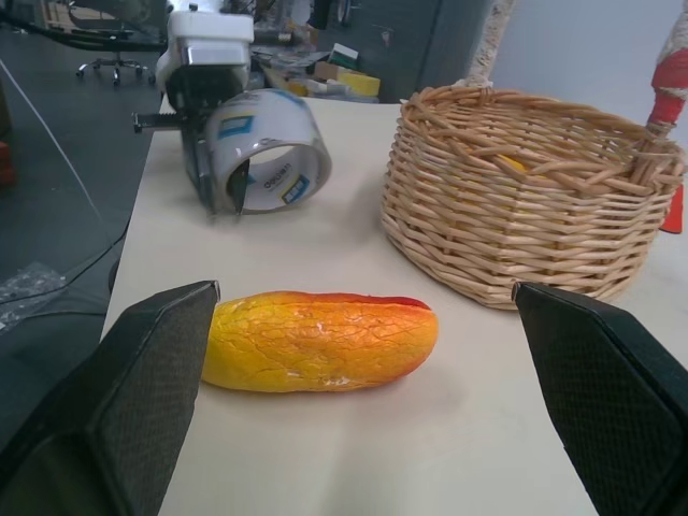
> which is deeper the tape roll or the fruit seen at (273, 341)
The tape roll, I'd say.
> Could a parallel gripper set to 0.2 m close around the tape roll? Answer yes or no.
Yes.
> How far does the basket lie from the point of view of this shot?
I'd estimate 0.241 m.
